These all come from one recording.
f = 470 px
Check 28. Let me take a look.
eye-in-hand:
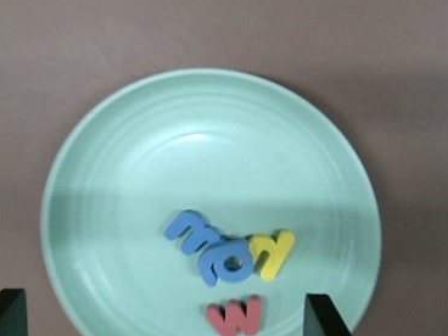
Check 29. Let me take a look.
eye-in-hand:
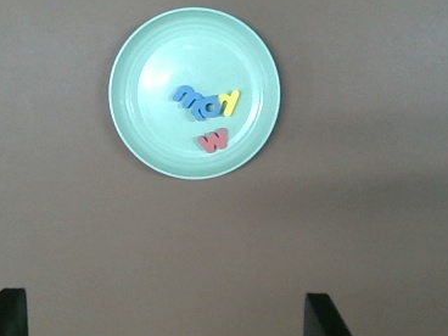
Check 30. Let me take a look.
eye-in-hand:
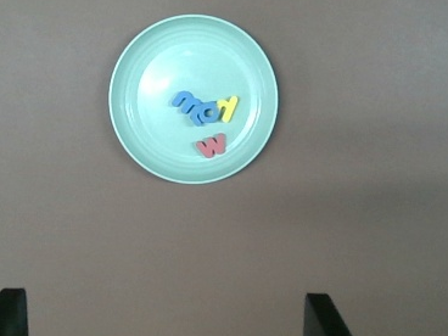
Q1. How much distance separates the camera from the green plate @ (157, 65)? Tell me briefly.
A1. Estimated at 56 cm.

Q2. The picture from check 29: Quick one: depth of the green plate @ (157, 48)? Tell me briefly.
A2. I'd say 55 cm.

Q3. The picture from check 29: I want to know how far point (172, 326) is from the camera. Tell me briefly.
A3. It's roughly 62 cm from the lens.

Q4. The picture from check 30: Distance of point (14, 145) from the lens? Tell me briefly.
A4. Looks like 58 cm.

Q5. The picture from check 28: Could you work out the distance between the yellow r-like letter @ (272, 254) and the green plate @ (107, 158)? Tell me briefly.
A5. Somewhere around 12 cm.

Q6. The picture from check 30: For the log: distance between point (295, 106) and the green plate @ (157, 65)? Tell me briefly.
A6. Estimated: 18 cm.

